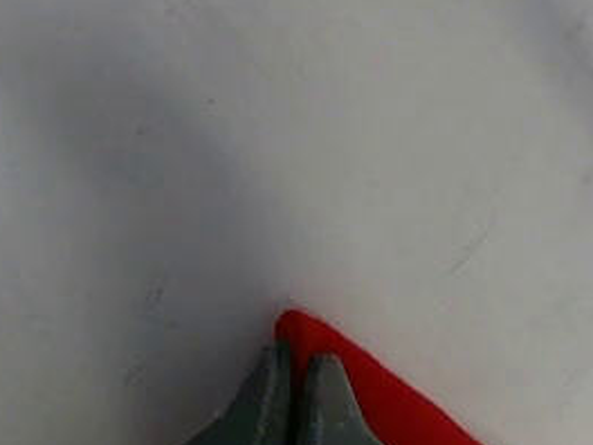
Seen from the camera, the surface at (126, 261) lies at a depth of 143 millimeters.
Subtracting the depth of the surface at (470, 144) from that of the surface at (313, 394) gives -34 millimeters.
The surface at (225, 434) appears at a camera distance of 103 millimeters.
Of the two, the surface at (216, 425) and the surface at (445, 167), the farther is the surface at (445, 167).
